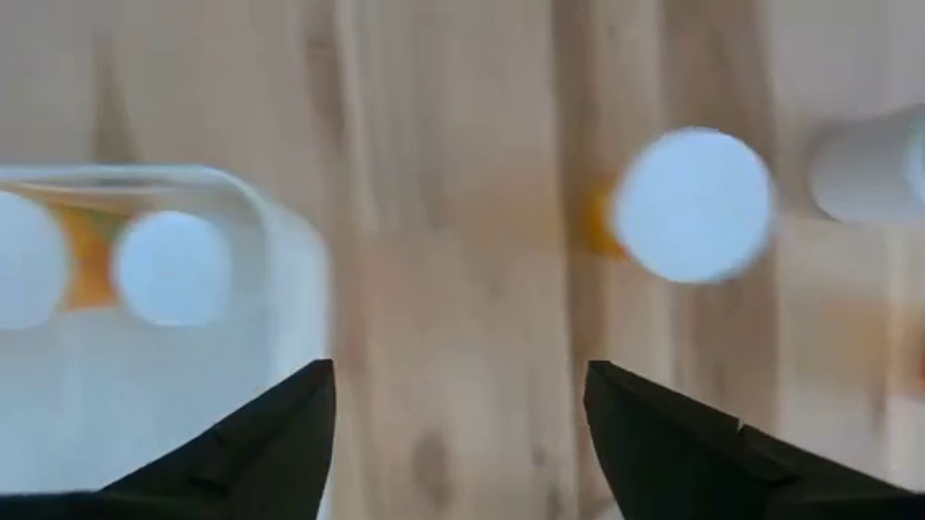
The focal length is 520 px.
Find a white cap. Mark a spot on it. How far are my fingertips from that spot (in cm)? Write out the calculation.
Where the fingertips would meet: at (467, 380), depth ≈ 10.9 cm
White cap: at (693, 210), depth ≈ 15.6 cm
Ahead = object depth - fingertip depth = 15.6 - 10.9 = 4.7 cm
Right of the fingertips ≈ 7.3 cm
Down from the fingertips ≈ -4.3 cm
Straight-line distance = √(ahead² + right² + down²) = √(4.7² + 7.3² + (-4.3)²) = 9.7 cm
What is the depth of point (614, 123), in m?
0.22
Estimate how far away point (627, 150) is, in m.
0.22
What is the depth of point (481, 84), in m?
0.22
